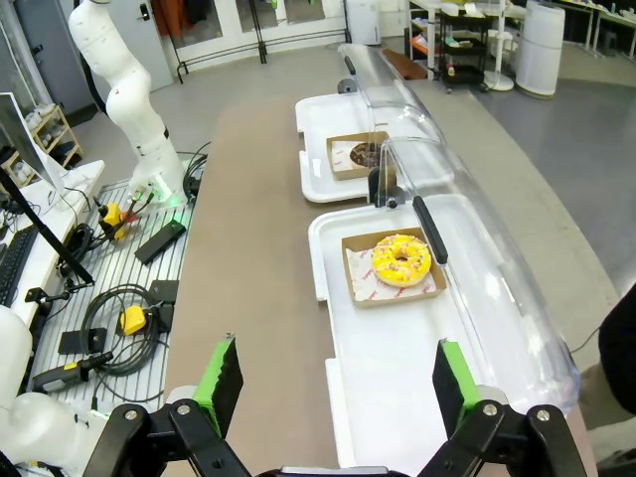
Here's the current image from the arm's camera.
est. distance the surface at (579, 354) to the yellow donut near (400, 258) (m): 1.24
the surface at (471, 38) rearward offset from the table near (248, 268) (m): 2.08
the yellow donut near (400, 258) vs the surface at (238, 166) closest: yellow donut near (400, 258)
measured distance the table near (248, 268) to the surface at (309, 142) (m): 0.38
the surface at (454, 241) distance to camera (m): 0.38
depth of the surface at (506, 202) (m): 1.84
